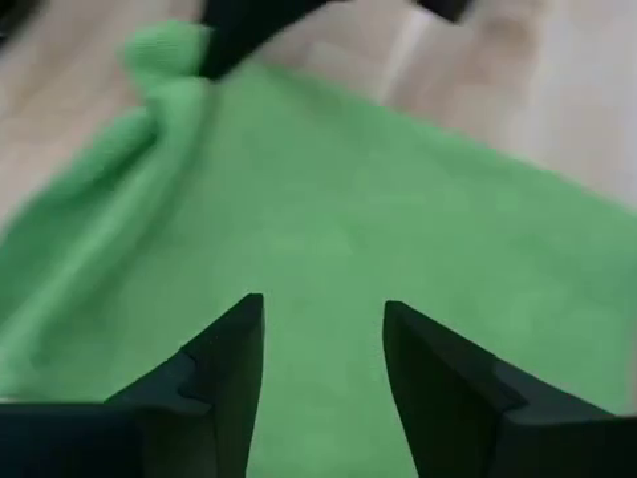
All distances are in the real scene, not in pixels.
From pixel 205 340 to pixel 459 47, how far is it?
10.52 inches

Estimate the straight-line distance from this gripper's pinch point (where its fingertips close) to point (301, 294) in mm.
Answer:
85

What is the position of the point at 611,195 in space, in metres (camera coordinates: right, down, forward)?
(0.169, -0.025, 0.262)

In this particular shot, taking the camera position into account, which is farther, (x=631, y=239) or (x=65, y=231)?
(x=631, y=239)

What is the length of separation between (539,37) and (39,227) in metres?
0.319

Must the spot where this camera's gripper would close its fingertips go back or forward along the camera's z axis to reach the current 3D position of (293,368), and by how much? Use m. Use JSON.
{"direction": "forward", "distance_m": 0.071}

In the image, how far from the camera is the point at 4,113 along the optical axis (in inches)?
7.68

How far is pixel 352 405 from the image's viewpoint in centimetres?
18.2

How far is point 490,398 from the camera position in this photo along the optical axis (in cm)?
6.4

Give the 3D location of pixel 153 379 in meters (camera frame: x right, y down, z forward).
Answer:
(-0.025, 0.021, 0.062)

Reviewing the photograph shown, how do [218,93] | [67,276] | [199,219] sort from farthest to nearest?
[218,93] > [199,219] > [67,276]

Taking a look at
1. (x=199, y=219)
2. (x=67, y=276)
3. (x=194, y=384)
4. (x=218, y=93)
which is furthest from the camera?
(x=218, y=93)

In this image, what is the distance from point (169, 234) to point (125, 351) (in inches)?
2.09

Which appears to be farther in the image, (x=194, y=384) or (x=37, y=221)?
(x=37, y=221)

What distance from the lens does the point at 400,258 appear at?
21.1 cm

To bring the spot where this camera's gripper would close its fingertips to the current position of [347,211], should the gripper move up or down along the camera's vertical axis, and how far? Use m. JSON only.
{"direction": "up", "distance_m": 0.032}

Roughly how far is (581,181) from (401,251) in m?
0.129

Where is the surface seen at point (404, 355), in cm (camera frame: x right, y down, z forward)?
(1.8, 2.4, 9.2)

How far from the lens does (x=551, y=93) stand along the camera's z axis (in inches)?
11.02

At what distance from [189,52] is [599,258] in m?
0.235

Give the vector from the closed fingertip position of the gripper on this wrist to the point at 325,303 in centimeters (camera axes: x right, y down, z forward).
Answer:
(0.1, 1.0, 8.5)

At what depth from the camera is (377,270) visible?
0.676 feet

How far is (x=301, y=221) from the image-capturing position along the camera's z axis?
0.207 meters

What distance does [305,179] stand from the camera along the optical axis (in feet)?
0.706

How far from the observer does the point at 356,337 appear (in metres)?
0.193

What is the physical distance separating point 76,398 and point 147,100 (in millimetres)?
137

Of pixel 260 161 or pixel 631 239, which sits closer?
pixel 260 161
